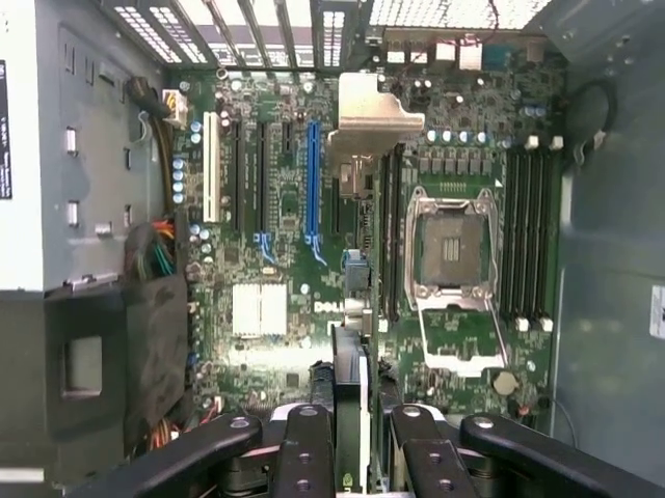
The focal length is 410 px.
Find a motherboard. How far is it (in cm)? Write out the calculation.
Location: (464, 201)
Edge pixels: (190, 229), (555, 232)
Apparent size = sqrt((555 - 190)^2 + (232 - 229)^2) = 365 px
Physical size: about 30.2 cm
Depth = focal length * physical size / apparent size = 410 * 30.2 / 365 = 33.9 cm
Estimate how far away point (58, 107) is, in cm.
20.5
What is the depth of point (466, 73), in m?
0.317
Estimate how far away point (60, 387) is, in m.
0.204
